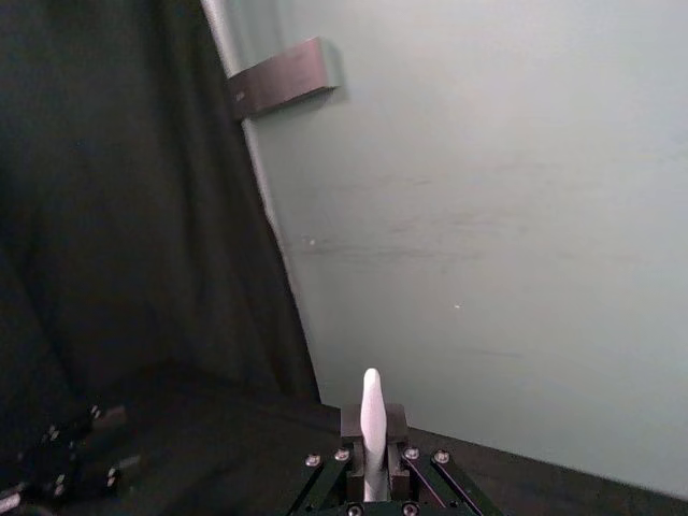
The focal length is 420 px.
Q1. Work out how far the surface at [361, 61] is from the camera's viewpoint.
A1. 75.7 cm

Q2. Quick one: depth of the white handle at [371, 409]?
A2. 14.6 cm

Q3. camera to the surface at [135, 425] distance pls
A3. 68.9 cm

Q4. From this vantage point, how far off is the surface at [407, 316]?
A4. 87.2 cm

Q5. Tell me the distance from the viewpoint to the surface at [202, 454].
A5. 57.3 cm

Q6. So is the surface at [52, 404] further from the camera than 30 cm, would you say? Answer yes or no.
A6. Yes

